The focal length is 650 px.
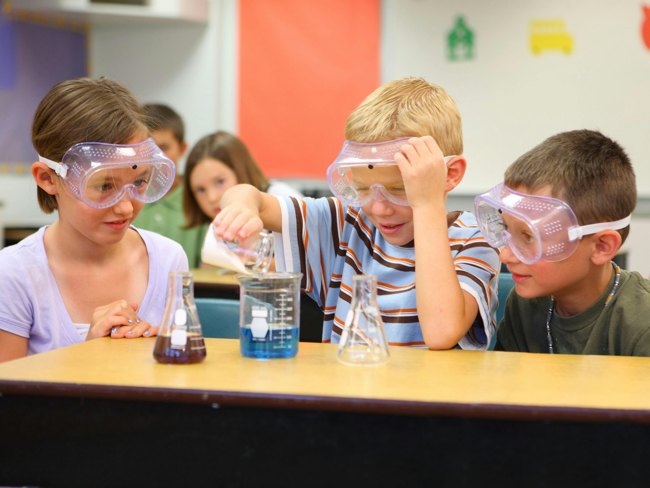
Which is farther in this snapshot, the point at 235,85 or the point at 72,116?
the point at 235,85

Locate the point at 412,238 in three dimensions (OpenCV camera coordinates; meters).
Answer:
(0.21, -0.01, 1.56)

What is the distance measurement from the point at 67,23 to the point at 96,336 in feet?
16.4

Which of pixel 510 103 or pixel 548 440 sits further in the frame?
pixel 510 103

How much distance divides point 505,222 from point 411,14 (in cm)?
387

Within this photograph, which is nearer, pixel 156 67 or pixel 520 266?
pixel 520 266

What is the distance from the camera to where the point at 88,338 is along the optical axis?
143cm

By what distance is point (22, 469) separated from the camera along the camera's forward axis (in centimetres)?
101

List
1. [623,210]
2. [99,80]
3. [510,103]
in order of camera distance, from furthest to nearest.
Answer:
[510,103] > [99,80] > [623,210]

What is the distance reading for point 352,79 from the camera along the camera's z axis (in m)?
5.10

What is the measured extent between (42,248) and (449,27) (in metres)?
3.91

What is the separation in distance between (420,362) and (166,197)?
9.79 feet

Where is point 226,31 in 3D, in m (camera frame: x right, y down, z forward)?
(-0.81, -1.75, 5.39)

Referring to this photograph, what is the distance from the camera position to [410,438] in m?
0.95

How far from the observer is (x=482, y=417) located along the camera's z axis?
0.91m

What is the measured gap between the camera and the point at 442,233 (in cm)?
133

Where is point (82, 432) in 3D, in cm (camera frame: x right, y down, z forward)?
(-37, 29, 100)

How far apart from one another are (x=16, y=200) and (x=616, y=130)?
469 centimetres

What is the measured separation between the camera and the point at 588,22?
448 centimetres

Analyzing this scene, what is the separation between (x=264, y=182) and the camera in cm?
343

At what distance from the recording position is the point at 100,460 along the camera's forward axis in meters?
1.00

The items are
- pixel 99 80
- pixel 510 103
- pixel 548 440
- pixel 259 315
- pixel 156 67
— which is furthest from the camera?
pixel 156 67

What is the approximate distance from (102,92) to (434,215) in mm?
885
